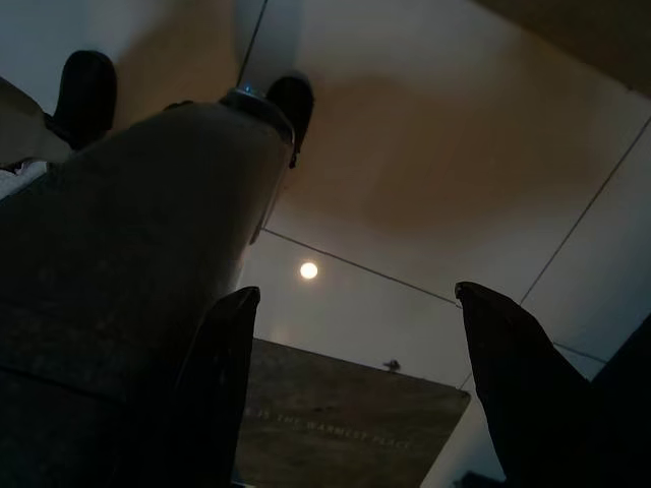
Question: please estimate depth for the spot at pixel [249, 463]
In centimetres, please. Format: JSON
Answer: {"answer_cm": 81.0}

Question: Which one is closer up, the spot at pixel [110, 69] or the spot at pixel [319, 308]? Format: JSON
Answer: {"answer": "spot at pixel [110, 69]"}

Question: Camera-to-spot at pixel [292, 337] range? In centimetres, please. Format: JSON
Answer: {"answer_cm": 70.8}

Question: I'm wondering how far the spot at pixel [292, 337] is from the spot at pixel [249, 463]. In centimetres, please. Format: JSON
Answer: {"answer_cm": 31.0}

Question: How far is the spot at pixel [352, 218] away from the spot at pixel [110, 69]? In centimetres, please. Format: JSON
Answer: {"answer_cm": 38.5}

